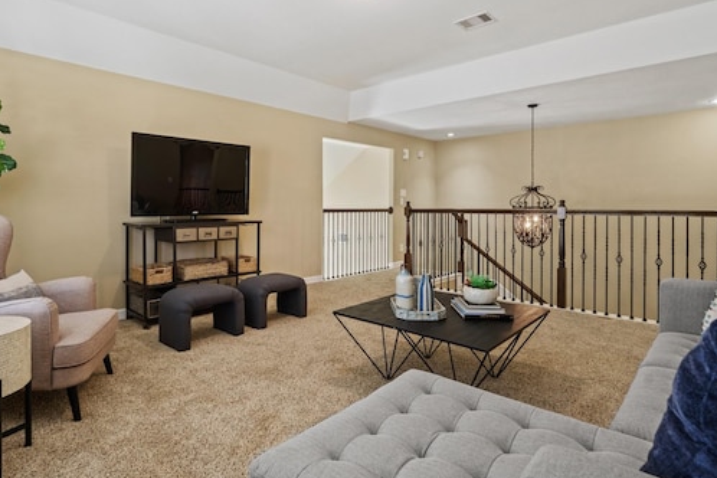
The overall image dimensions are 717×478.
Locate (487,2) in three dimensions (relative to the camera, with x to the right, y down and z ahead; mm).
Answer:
(1045, -1953, 3551)

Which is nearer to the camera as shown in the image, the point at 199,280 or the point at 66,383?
the point at 66,383

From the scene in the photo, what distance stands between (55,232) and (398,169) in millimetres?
5163

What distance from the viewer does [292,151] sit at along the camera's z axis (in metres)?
5.48

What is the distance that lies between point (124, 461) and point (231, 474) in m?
0.48

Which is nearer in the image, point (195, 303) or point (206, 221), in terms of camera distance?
point (195, 303)

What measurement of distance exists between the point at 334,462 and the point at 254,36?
4019mm

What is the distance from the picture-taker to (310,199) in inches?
228

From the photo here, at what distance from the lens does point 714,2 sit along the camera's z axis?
3.61m

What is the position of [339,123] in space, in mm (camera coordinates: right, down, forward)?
(-299, -1675, 6109)

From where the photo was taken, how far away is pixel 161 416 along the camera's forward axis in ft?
7.18

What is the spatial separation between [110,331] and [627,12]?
467 cm

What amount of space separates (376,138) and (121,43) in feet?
12.9

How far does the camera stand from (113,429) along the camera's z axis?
6.69 ft

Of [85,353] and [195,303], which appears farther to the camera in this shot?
[195,303]

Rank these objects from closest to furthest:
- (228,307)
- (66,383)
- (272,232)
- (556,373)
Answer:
(66,383) < (556,373) < (228,307) < (272,232)

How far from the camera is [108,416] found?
2.15 meters

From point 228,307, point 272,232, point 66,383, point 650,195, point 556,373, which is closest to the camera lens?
point 66,383

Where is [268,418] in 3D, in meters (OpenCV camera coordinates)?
(-0.47, 0.91, 2.22)

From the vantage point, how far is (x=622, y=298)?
6.91m

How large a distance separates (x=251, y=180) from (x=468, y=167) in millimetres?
4502

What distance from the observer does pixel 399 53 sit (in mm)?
4657

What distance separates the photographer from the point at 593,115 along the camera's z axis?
6.25m
